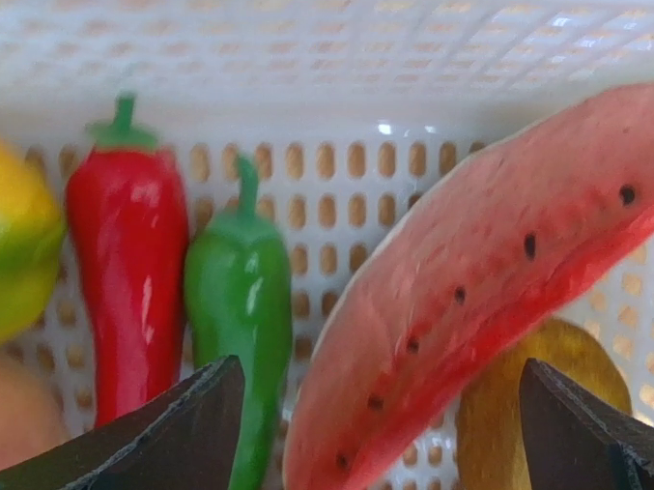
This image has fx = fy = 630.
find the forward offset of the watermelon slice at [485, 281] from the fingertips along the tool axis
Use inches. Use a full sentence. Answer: Measured along the approach axis, the fingertips are short of the watermelon slice at [485, 281] by 0.7 inches.
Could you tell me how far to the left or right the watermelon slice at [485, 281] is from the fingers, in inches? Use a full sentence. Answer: Seen from the wrist camera, the watermelon slice at [485, 281] is offset from the fingertips by 0.9 inches to the right.
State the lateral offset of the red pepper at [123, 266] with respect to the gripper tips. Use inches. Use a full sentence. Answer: The lateral shift required before the jaws line up with the red pepper at [123, 266] is 2.9 inches to the left.
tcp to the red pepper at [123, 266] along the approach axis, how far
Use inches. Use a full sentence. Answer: Along the gripper's pointing direction, the red pepper at [123, 266] lies ahead of the fingertips by 1.5 inches.
